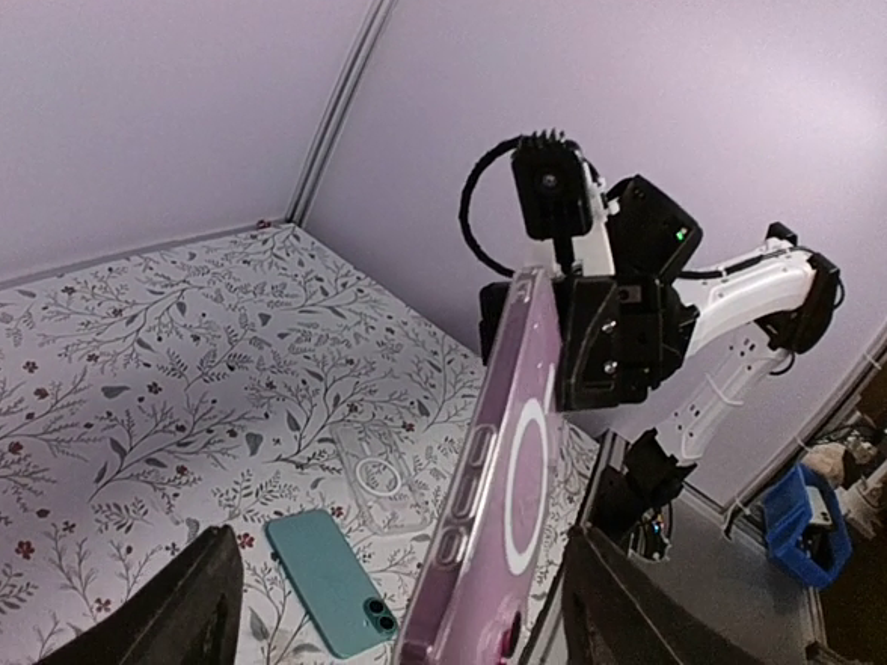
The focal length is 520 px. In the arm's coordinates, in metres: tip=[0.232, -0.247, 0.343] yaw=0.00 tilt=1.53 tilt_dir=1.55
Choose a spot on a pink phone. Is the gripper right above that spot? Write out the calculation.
Pink phone: at (469, 603)
Spot straight below the gripper: below the image
Offset right in the image ≈ 0.020 m
Offset up in the image ≈ -0.003 m
Image right, in the arm's axes = (cos(yaw), sin(yaw)) = (cos(0.00), sin(0.00)) = (1.000, 0.000)
Image up, in the arm's axes = (-sin(yaw), cos(yaw)) = (0.000, 1.000)
Move = offset right · image right + offset up · image up = 0.020 · (1.000, 0.000) + (-0.003) · (0.000, 1.000) = (0.020, -0.003) m
Goal = tip + move = (0.232, -0.247) + (0.020, -0.003) = (0.252, -0.250) m
Distance to move = √(0.020² + (-0.003)²) = 0.02022 m
Lined up (within 0.02 m)? 0.02022 ≥ 0.02, so no
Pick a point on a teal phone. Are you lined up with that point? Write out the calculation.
Teal phone: at (341, 600)
Spot straight below the gripper: below the image
Offset right in the image ≈ 0.091 m
Offset up in the image ≈ 0.165 m
Image right, in the arm's axes = (cos(yaw), sin(yaw)) = (cos(0.00), sin(0.00)) = (1.000, 0.000)
Image up, in the arm's axes = (-sin(yaw), cos(yaw)) = (0.000, 1.000)
Move = offset right · image right + offset up · image up = 0.091 · (1.000, 0.000) + 0.165 · (0.000, 1.000) = (0.091, 0.165) m
Goal = tip + move = (0.232, -0.247) + (0.091, 0.165) = (0.323, -0.082) m
Distance to move = √(0.091² + 0.165²) = 0.188 m
Lined up (within 0.02 m)? 0.188 ≥ 0.02, so no
